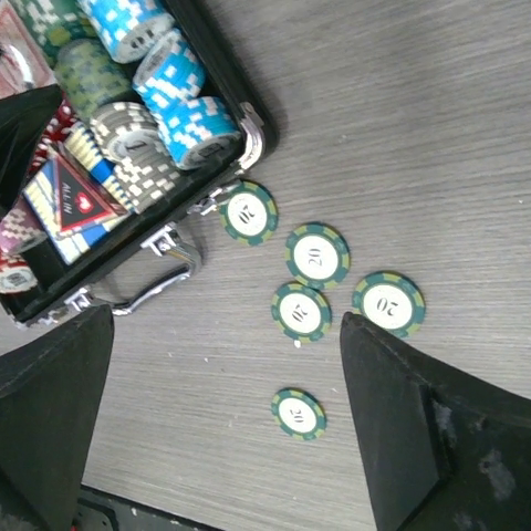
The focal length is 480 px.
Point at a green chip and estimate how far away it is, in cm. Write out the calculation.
Location: (387, 295)
Endpoints: (360, 282), (423, 319)
Span in pixels = √((423 - 360)² + (319 - 282)²) = 73 px
True span ≈ 3.9 cm
Depth = focal length · true span / span in pixels = 480 · 3.9 / 73 = 25.6 cm
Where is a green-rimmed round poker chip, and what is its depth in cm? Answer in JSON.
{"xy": [248, 210], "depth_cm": 29.2}
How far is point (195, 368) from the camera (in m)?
0.37
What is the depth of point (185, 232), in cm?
32.8
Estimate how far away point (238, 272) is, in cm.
31.6
